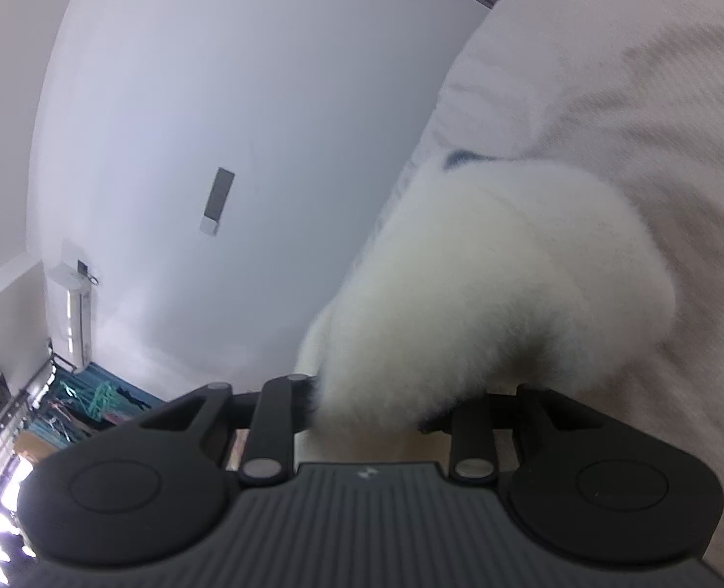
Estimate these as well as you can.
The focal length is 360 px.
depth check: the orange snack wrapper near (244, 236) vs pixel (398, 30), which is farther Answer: not in the image
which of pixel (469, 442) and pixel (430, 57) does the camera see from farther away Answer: pixel (430, 57)
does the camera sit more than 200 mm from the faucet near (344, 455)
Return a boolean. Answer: faucet not found
